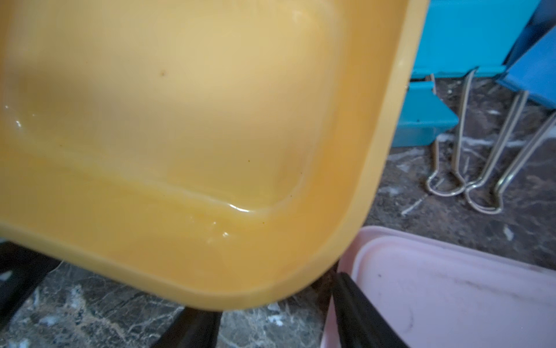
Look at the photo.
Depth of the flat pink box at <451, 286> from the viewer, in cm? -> 8.8 centimetres
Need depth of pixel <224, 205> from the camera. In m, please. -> 0.124 metres
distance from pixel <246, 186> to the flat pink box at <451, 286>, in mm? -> 112 millimetres
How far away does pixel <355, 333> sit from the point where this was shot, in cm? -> 7.2 centimetres
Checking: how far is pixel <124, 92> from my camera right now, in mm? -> 131 millimetres
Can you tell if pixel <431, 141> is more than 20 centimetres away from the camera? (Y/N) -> N
